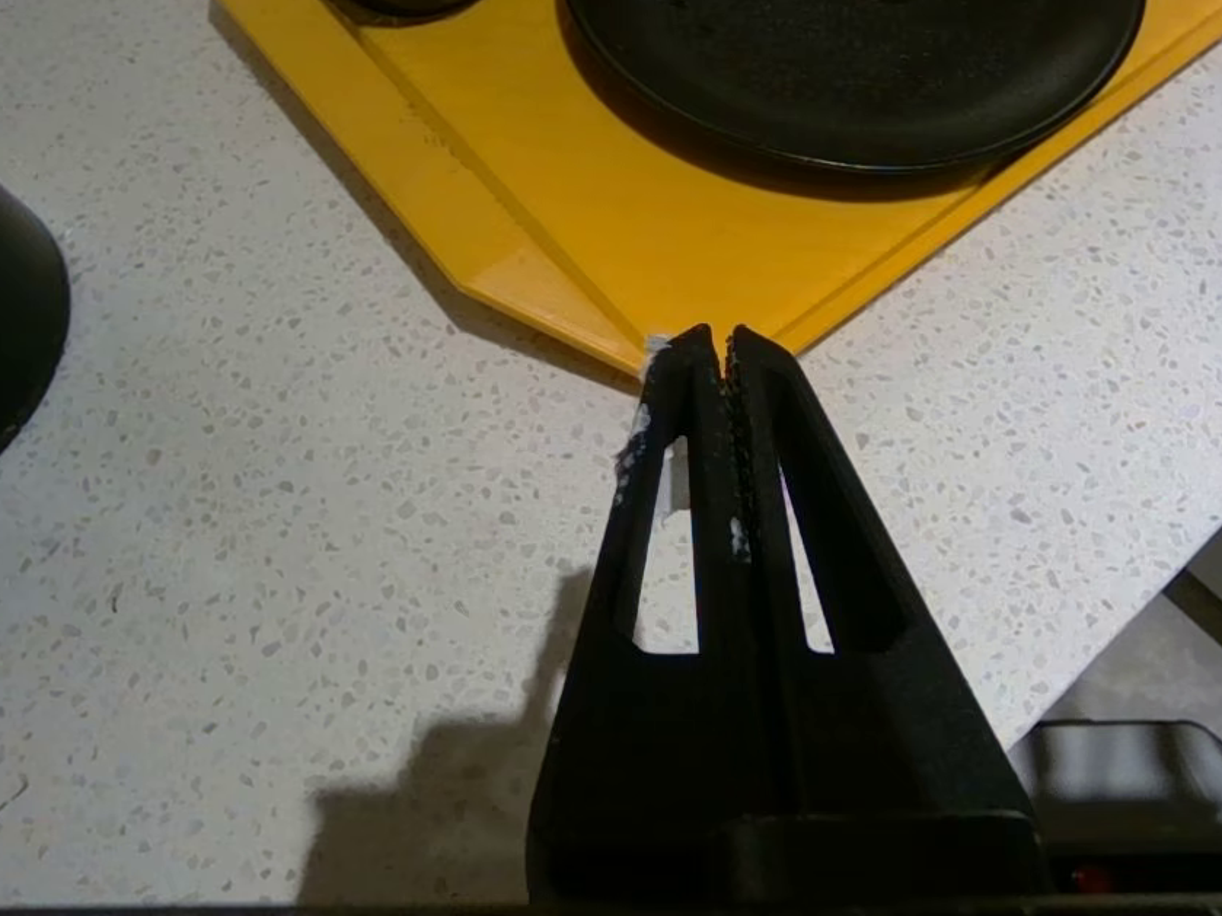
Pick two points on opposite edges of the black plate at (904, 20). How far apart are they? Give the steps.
Physical span ≈ 18.9 cm
Endpoints: (573, 20), (1141, 20)
Span in pixels = 1141 - 573 = 568 px
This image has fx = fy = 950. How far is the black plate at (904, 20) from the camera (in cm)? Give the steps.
Distance = focal length · physical span / span in pixels = 950 · 18.9 / 568 = 31.6 cm
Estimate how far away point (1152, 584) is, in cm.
24.6
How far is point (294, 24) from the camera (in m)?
0.305
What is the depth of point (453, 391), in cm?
27.6
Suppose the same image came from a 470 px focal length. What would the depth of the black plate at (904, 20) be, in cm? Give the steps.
Distance = focal length · physical span / span in pixels = 470 · 18.9 / 568 = 15.6 cm
